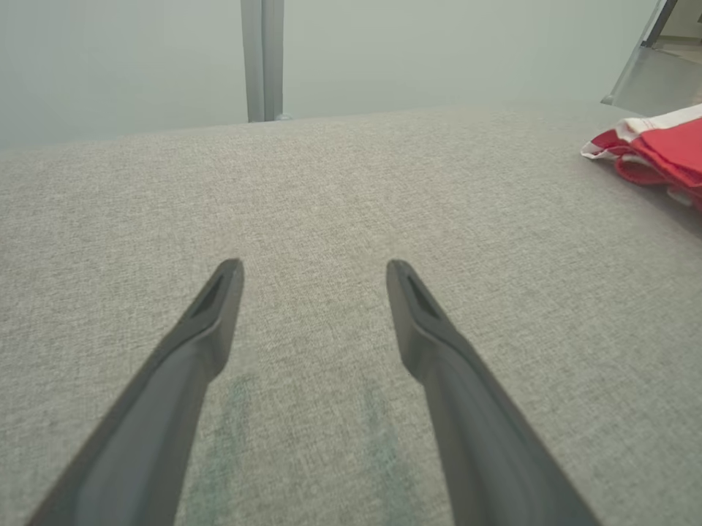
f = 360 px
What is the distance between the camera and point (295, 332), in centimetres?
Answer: About 14.3 cm.
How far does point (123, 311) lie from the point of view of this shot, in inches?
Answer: About 5.3 in.
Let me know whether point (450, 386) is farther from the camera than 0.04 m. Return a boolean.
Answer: True
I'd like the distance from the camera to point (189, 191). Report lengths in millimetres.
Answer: About 199 mm.
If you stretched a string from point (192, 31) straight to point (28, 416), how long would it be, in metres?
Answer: About 0.552 m.
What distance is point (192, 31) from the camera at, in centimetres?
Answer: About 47.5 cm.
